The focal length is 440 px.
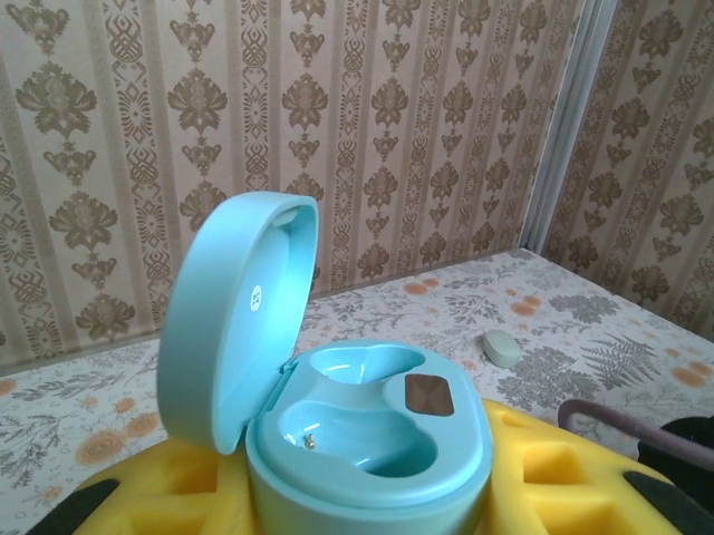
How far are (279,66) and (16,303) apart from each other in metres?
0.430

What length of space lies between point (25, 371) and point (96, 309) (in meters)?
0.102

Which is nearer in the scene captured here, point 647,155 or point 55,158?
point 55,158

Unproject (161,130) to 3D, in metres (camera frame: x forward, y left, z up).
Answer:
(0.513, 0.237, 0.163)

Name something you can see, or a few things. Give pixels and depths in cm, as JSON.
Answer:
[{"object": "pale green case", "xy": [502, 348], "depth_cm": 58.5}, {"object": "charging case", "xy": [368, 440], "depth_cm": 7.1}]

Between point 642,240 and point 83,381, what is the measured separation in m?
0.918

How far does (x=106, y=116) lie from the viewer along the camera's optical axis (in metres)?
0.478

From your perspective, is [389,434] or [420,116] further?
[420,116]

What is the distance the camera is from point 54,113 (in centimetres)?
45.2

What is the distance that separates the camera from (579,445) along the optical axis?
0.223ft

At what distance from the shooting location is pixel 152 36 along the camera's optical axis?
1.537 ft

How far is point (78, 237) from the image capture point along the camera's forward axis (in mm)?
516

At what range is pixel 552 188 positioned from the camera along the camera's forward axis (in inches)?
36.46

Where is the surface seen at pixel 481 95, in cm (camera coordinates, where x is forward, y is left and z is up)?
(75.3, -21.0, 30.1)

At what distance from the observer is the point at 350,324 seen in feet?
2.114

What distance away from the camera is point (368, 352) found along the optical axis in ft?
0.325

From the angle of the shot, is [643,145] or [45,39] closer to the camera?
[45,39]
